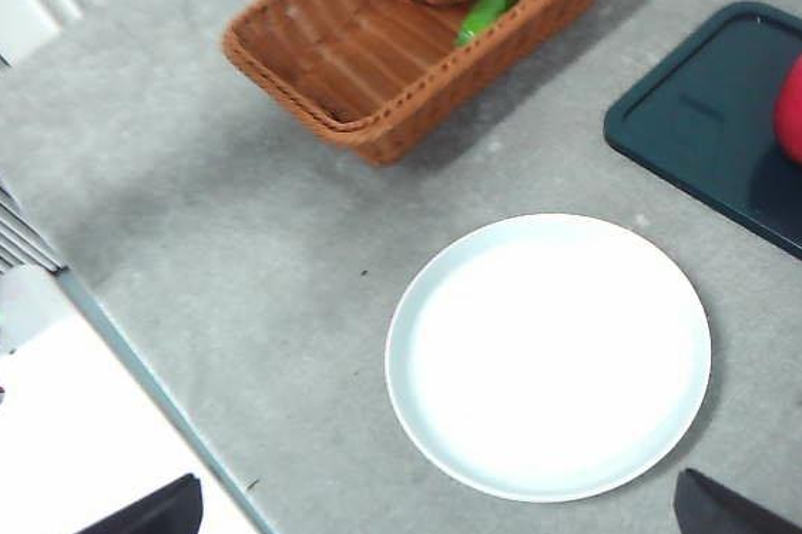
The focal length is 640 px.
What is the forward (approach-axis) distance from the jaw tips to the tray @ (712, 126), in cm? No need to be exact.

35

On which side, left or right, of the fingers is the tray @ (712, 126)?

right

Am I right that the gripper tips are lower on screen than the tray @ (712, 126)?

yes

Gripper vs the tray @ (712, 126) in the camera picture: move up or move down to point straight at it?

up

